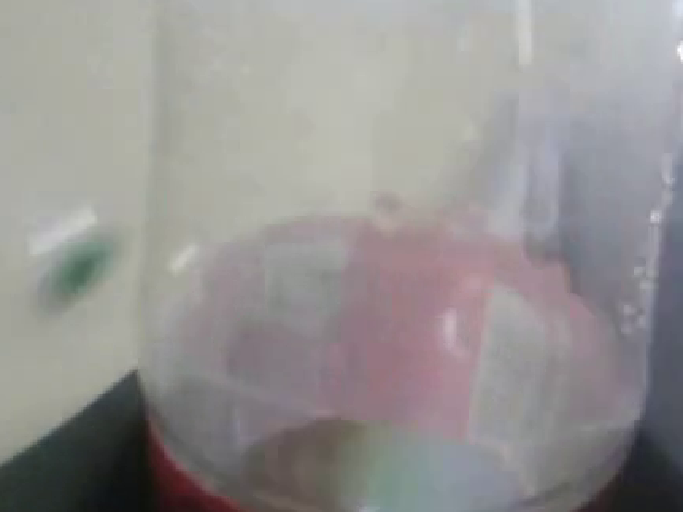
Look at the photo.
Are the camera and pixel (16, 197) separated by more than 200 mm? Answer yes or no.
yes
Of pixel (97, 320) and pixel (151, 19), which lies nearer to the camera? Reply in plain English.
Pretty sure it's pixel (97, 320).
What is the distance between the camera and pixel (81, 465)? Reply in plain English.
91 mm, roughly.
Pixel (30, 306) — depth? Reply in plain English.
That's 431 mm.
Given pixel (84, 441) and pixel (84, 155), return the one farther from the camera. Reply in plain English.
That's pixel (84, 155).
Let me check the distance from pixel (151, 19) to pixel (97, 320). Reply in plain English.
roughly 244 mm
Pixel (81, 465) from pixel (30, 306), distance? Reply in plain English.
That's roughly 367 mm.
